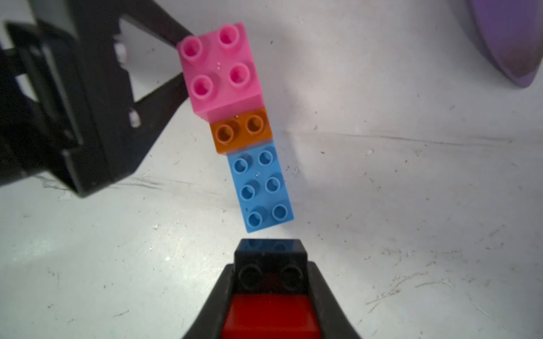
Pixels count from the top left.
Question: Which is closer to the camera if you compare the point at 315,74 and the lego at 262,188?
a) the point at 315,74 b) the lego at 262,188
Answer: b)

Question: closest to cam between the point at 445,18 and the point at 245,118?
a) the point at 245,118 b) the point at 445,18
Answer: a)

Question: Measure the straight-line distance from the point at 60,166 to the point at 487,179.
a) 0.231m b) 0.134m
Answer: a)

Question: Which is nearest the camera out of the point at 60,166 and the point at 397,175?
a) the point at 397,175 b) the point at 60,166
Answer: b)

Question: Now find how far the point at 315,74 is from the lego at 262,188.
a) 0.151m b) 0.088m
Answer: b)

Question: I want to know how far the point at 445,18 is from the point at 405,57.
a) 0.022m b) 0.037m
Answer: b)

